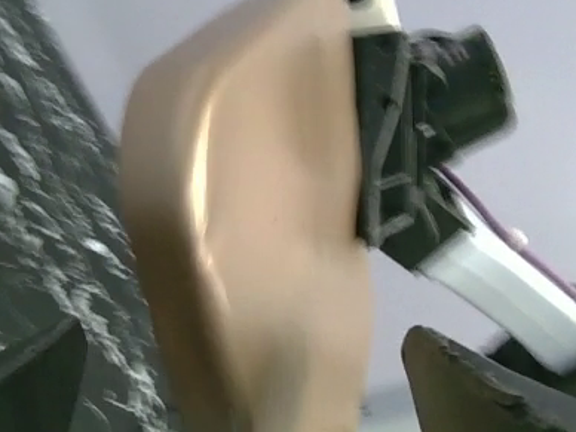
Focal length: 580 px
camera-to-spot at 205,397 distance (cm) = 11
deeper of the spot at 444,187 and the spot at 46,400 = spot at 444,187
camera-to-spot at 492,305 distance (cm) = 49
